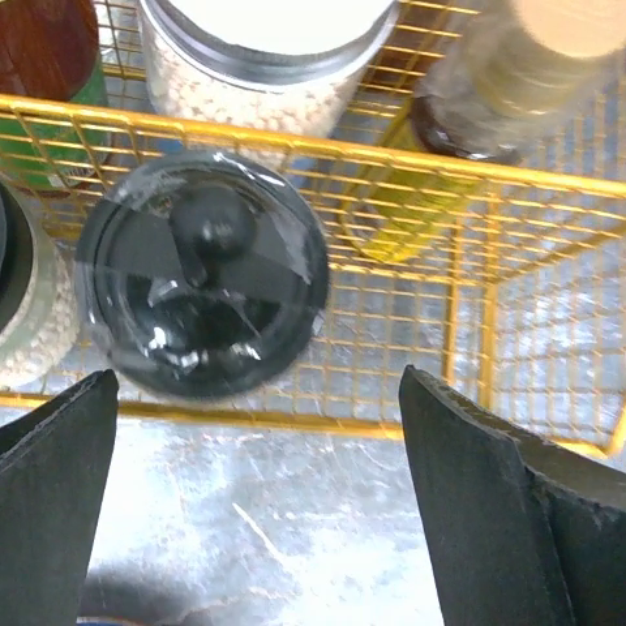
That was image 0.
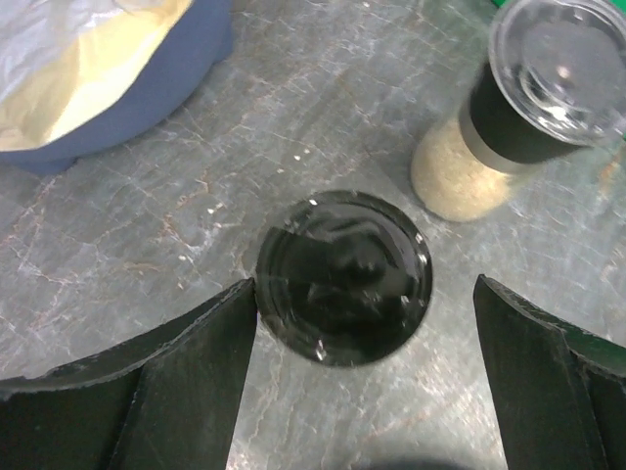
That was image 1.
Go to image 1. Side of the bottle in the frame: right.
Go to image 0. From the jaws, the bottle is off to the left as seen in the photo.
